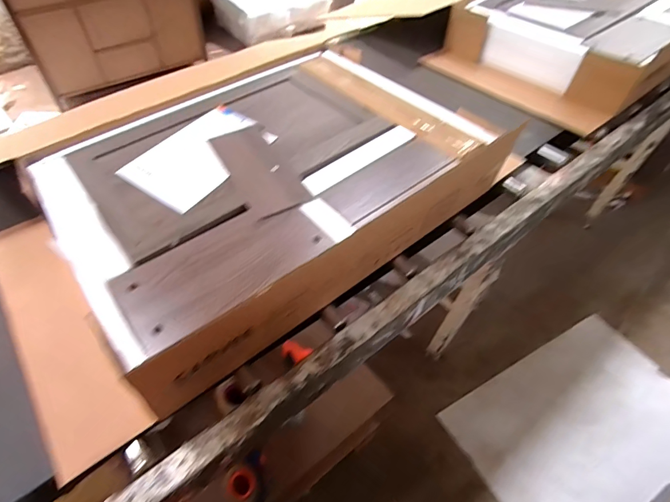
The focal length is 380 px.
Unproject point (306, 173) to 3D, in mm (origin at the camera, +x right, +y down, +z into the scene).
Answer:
(-61, -158, 775)

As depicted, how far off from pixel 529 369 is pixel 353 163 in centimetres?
113.6

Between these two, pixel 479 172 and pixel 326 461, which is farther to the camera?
pixel 326 461

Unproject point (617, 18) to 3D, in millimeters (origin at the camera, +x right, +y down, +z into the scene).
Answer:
(883, -739, 1314)

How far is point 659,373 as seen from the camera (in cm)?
152.2

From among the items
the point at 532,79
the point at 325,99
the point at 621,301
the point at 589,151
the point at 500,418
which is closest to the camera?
the point at 325,99

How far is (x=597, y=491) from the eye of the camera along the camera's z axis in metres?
1.260

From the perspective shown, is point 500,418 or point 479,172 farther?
point 500,418

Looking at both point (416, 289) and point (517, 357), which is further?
point (517, 357)

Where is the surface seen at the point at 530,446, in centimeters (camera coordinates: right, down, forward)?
(64.5, 65.7, 136.0)

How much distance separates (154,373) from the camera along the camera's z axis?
1.571 ft

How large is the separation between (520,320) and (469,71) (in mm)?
1016

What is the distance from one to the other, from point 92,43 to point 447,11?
205.1 cm

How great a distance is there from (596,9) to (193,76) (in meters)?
1.371

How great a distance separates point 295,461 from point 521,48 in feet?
4.683

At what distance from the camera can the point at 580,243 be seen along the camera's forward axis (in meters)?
1.928

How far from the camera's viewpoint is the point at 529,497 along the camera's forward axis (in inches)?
50.25

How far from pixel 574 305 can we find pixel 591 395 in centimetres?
42.1

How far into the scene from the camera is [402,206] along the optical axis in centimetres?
66.5

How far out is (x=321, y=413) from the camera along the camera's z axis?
3.812 feet

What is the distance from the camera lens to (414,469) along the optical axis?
1203 millimetres

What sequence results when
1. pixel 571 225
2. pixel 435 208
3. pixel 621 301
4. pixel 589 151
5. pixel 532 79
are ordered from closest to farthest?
pixel 435 208 < pixel 589 151 < pixel 532 79 < pixel 621 301 < pixel 571 225

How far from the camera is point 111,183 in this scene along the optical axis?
713mm
